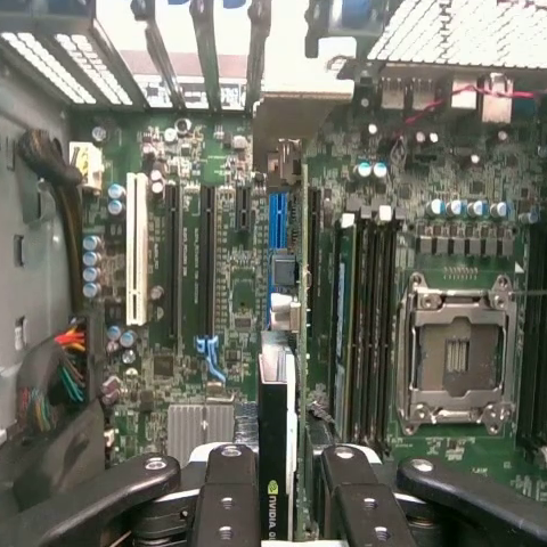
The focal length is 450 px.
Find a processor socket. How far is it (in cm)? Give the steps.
Location: (456, 348)
Edges: (454, 423), (458, 290)
Apparent span = sqrt((458 - 454)**2 + (423 - 290)**2) = 133 px
Real span ~ 8.4 cm
Distance from the camera = focal length * real span / apparent span = 450 * 8.4 / 133 = 28.4 cm
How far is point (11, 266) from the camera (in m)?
0.200
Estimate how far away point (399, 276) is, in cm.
27.6
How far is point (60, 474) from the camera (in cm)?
19.1
